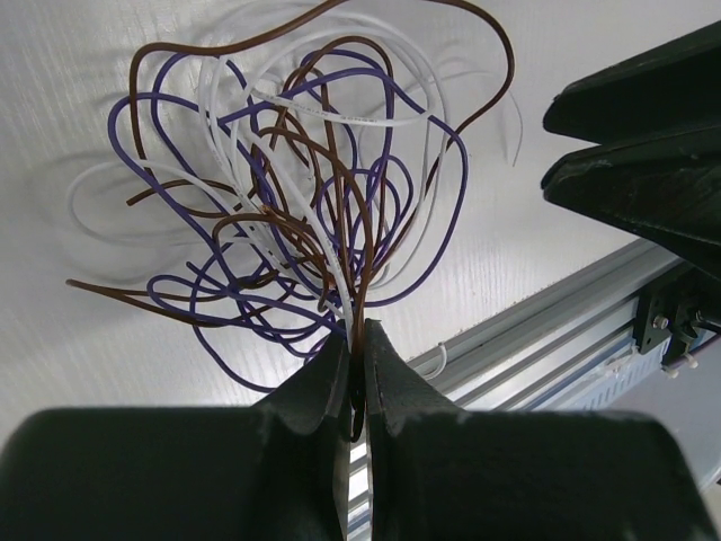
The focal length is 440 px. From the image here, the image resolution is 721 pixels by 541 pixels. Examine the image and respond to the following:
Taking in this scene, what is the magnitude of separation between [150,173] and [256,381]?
0.101 m

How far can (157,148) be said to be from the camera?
0.147m

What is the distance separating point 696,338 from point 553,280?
231 mm

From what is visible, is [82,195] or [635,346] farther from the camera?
[635,346]

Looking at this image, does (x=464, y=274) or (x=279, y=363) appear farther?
(x=464, y=274)

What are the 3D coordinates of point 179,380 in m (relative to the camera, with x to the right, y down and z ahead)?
(-0.069, 0.041, 0.182)

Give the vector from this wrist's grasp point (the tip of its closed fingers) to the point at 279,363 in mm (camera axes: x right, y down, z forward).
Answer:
(-30, 21, 55)

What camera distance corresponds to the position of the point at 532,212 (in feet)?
0.826

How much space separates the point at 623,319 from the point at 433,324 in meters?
0.214

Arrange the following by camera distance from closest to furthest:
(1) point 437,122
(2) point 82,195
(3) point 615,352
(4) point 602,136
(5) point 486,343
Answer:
(4) point 602,136 < (2) point 82,195 < (1) point 437,122 < (5) point 486,343 < (3) point 615,352

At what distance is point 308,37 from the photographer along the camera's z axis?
0.509 ft

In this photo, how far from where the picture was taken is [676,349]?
1.367 ft

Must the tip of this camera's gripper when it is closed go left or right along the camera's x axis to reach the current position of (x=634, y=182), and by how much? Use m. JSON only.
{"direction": "right", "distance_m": 0.062}

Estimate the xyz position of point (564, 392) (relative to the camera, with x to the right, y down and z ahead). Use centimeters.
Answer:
(17.7, 9.0, 35.1)

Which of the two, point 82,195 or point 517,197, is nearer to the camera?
point 82,195

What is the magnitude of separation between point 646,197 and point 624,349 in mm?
347

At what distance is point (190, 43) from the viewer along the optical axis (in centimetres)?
14.0

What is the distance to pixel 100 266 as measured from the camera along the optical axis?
152mm

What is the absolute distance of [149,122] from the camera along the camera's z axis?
14.3 centimetres

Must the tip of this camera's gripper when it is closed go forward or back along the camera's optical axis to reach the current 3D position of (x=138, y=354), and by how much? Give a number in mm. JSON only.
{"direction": "forward", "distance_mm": 20}

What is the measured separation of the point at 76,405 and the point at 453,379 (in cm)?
20.1

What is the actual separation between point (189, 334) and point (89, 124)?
0.270 ft

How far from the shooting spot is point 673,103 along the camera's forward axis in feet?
0.331

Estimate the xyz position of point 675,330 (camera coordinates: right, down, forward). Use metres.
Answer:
(0.304, 0.044, 0.393)

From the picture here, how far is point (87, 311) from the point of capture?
15.5 centimetres

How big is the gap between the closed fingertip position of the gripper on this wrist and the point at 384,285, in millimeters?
72

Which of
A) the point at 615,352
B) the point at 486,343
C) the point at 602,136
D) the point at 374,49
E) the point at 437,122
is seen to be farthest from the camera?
the point at 615,352
